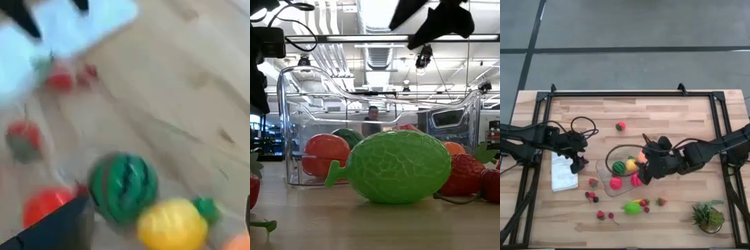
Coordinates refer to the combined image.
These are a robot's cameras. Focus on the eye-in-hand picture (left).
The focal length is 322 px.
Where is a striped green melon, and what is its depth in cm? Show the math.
Pixel: (123, 186)
Edge pixels: (97, 161), (144, 207)
Span in the image = √((144 − 97)² + (207 − 161)²) = 66 px
Actual span ≈ 5.8 cm
Depth = focal length × actual span / span in the image = 322 × 5.8 / 66 = 28.3 cm
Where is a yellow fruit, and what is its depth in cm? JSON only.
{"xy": [172, 229], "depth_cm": 25.2}
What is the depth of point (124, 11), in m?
0.440
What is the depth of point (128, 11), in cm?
43.9
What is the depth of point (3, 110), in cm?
38.3
